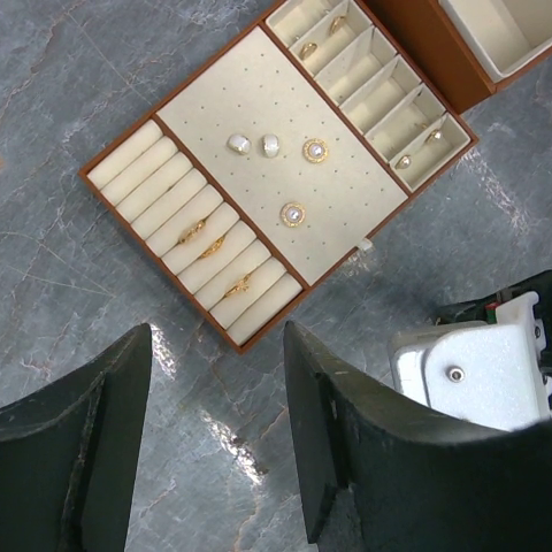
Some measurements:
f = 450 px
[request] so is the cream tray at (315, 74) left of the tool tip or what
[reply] No.
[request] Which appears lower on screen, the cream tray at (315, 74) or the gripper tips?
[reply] The gripper tips.
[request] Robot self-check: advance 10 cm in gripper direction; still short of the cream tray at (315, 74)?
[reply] Yes.
